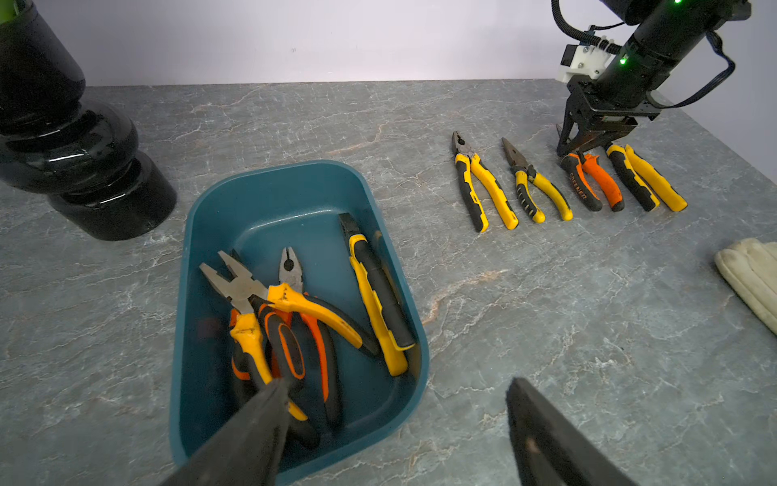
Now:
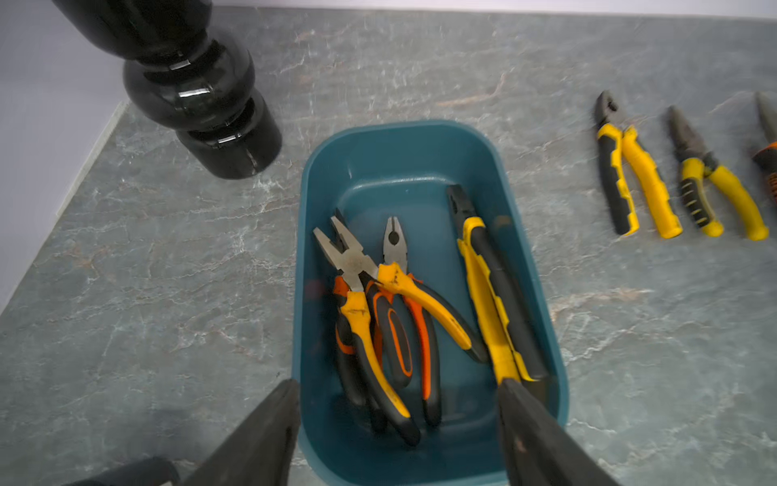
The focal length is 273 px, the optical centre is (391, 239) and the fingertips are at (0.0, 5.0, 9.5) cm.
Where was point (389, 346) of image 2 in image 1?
[280, 357]
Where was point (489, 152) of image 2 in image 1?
[358, 179]
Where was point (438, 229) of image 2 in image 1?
[335, 252]
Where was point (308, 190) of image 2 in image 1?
[193, 231]
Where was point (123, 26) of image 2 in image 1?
out of view
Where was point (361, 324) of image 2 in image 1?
[251, 342]
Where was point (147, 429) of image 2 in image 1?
out of view
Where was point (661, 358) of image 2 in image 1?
[520, 320]
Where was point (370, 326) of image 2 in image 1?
[263, 345]
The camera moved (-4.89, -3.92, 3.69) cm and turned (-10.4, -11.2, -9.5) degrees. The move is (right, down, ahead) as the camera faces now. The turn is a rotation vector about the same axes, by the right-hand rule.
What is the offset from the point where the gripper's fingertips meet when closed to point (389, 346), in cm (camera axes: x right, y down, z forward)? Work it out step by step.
Same point in image 1: (280, 357)
Lens distortion: small
Without the rotation = (280, 357) rotated by (10.4, 11.2, 9.5) degrees = (330, 284)
Parallax in y = 284 - 346 = -62 px
Pixels from centre = 284 - 239 = 45 px
Depth = (focal length · move down - pixels from centre · move ahead) / parallax = (273 · (-3.92) - 45 · 3.69) / (-62) = (-1070.16 - 166.05) / (-62) = -1236.21 / (-62) = 19.9 cm
Right of the camera ≈ -0.2 cm
Down from the camera ≈ 7.3 cm
Offset = (right, down, depth) - fingertips = (-0.2, 7.3, 19.9) - (0.0, 5.0, 9.5) = (-0.2, 2.3, 10.4) cm
Between the fingers? no
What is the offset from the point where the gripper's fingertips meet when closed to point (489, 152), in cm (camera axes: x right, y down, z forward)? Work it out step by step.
Same point in image 1: (358, 179)
Lens distortion: small
Without the rotation = (358, 179) rotated by (10.4, 11.2, 9.5) degrees = (426, 124)
Parallax in x = 426 - 489 = -63 px
Pixels from centre = 426 - 391 = 35 px
Depth = (focal length · move right - pixels from centre · move ahead) / parallax = (273 · (-4.89) - 35 · 3.69) / (-63) = (-1334.97 - 129.15) / (-63) = -1464.12 / (-63) = 23.2 cm
Right of the camera ≈ 8.3 cm
Down from the camera ≈ -6.9 cm
Offset = (right, down, depth) - fingertips = (8.3, -6.9, 23.2) - (0.0, 5.0, 9.5) = (8.3, -11.9, 13.7) cm
Between the fingers? no
